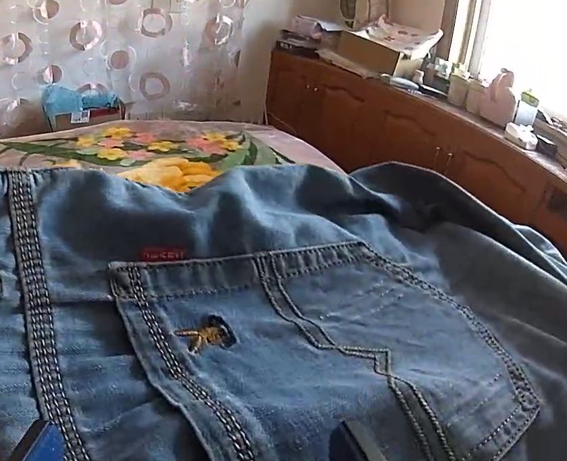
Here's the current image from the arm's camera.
| deeper of the surface at (431, 354) and the surface at (249, 217) | surface at (249, 217) |
| estimated 3D distance, the surface at (315, 230) to the surface at (249, 217) (cm) | 4.1 |
| Euclidean the surface at (284, 374)–the surface at (431, 354) (cm) | 7.3 |
| estimated depth of the surface at (197, 364) (cm) | 14.2 |
| far object the surface at (10, 102) vs the surface at (284, 374) | surface at (10, 102) |
